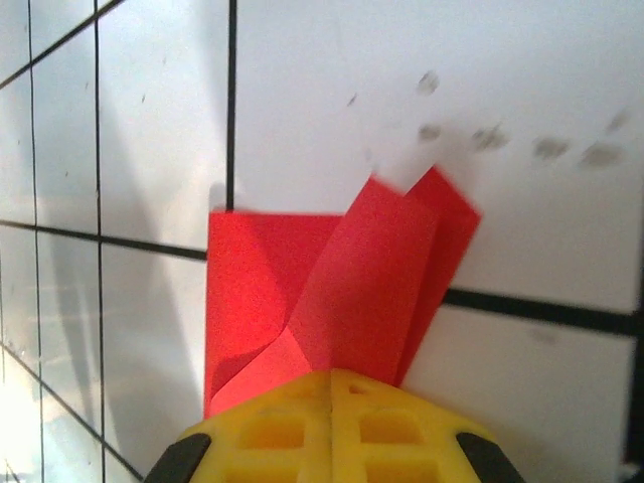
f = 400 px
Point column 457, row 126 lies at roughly 74 mm from the camera.
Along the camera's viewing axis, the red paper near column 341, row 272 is 86 mm out.
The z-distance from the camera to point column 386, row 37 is 83 mm.
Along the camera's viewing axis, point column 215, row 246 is 119 mm out.
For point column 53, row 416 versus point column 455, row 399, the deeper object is point column 53, row 416.
